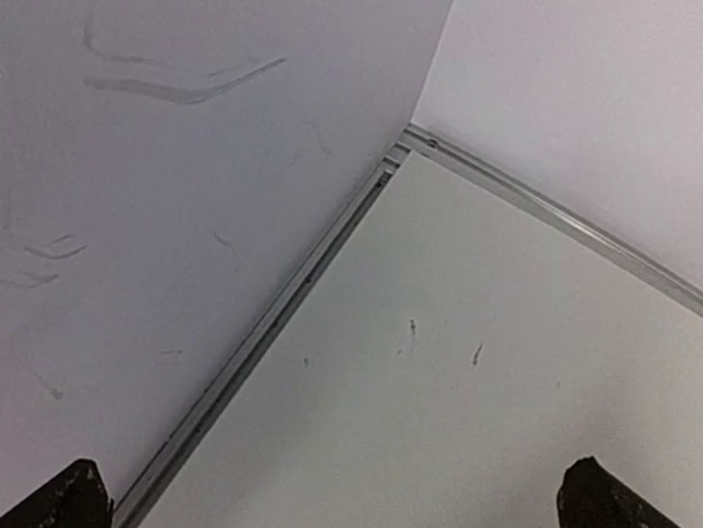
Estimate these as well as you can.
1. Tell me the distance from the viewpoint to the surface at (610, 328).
19.5 in
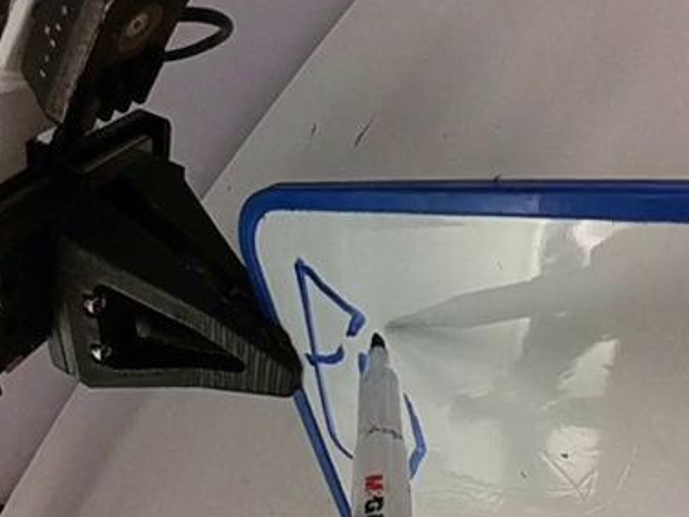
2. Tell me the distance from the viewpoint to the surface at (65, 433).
21.0 in
